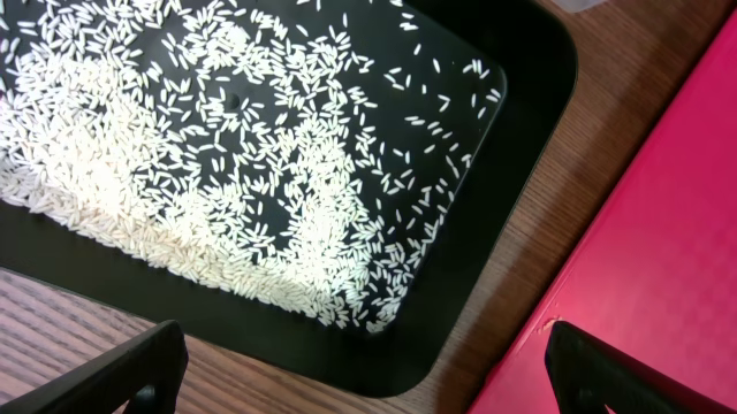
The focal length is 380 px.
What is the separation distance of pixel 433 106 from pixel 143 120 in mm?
138

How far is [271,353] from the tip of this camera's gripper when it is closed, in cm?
8.6

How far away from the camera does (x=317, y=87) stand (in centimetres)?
18.0

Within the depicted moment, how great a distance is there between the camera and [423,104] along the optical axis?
0.19 m

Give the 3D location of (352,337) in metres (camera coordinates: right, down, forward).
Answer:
(-0.009, 0.070, 0.202)

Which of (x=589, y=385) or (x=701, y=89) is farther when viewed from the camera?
(x=701, y=89)

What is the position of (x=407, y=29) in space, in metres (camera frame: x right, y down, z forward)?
(0.019, -0.089, 0.185)

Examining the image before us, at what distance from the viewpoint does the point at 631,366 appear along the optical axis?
69 millimetres

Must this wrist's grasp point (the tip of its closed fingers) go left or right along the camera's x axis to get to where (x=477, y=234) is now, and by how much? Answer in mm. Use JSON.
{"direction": "right", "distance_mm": 53}

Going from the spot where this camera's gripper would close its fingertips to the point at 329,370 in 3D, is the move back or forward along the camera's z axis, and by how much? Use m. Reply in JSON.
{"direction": "forward", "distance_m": 0.078}

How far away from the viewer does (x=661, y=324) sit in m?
0.24

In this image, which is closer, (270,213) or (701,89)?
(270,213)

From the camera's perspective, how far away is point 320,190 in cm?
18.8

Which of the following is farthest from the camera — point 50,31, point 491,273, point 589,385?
point 491,273

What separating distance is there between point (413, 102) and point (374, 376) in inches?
5.39

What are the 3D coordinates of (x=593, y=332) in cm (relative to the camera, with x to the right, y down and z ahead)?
(14.2, 7.9, 23.4)

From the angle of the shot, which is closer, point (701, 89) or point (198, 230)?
point (198, 230)

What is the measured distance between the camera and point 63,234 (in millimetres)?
164

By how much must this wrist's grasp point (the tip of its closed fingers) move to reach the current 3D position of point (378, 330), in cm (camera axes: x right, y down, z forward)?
(0.6, 3.4, 11.0)

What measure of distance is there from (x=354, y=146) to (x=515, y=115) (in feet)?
0.28

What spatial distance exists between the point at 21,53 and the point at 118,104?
41 millimetres

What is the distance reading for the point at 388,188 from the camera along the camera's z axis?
194mm

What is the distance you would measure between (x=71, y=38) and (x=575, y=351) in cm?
21.7

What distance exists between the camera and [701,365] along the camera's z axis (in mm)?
255

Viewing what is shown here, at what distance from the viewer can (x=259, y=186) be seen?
0.18 m

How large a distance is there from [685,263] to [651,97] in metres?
0.11

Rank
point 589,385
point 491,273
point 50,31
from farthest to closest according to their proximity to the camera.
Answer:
1. point 491,273
2. point 50,31
3. point 589,385
